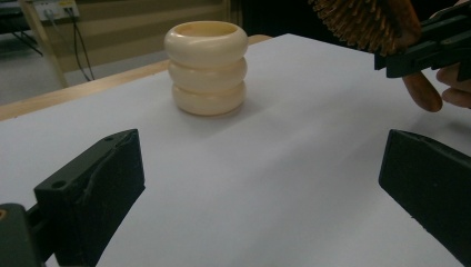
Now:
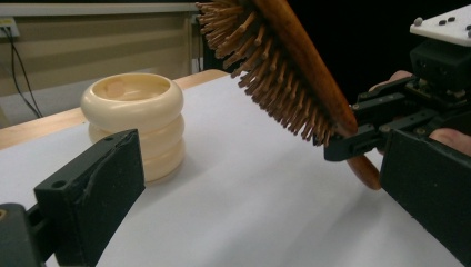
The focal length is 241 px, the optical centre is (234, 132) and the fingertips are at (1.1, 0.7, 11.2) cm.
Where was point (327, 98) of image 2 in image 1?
[396, 3]
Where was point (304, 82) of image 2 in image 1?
out of view
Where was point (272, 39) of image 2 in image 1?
out of view
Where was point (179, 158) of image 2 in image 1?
[241, 98]
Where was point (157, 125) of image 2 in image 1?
[225, 61]
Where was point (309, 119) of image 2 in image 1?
[377, 28]
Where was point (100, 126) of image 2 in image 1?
[180, 60]
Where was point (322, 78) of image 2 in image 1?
out of view
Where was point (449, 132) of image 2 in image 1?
out of view
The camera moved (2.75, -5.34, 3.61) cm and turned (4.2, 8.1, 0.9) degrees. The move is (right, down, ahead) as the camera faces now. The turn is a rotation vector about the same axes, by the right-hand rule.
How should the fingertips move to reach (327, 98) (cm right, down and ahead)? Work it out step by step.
Same point in image 1: (396, 3)
Lens distortion: small
With the camera's turn undone = (396, 3) rotated by (-4.2, -8.1, -0.9) degrees = (345, 32)
Disparity in y = 32 - 98 = -66 px
Pixels from centre = 32 - 132 = -100 px
Depth = (focal length * move down - pixels from centre * move ahead) / disparity = (241 * (-5.34) - (-100) * 3.61) / (-66) = (-1286.94 - (-361)) / (-66) = -925.94 / (-66) = 14.0 cm
Right of the camera = (x - centre x) * depth / focal length = (327 - 234) * 14.0 / 241 = 5.4 cm
Down from the camera = (y - centre y) * depth / focal length = (98 - 132) * 14.0 / 241 = -2.0 cm
Offset = (right, down, depth) - fingertips = (5.4, -2.0, 14.0) - (1.1, 0.7, 11.2) = (4.3, -2.7, 2.8) cm
Would the fingertips close on that exact spot? no
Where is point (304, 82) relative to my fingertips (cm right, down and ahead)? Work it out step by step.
Same point in image 1: out of view, so can't triangulate
Estimated depth ~ 13.5 cm
Right of the camera = (x - centre x) * depth / focal length = (304 - 234) * 13.5 / 241 = 3.9 cm
Down from the camera = (y - centre y) * depth / focal length = (82 - 132) * 13.5 / 241 = -2.8 cm
Offset = (right, down, depth) - fingertips = (3.9, -2.8, 13.5) - (1.1, 0.7, 11.2) = (2.8, -3.5, 2.3) cm
Would the fingertips close on that exact spot? no
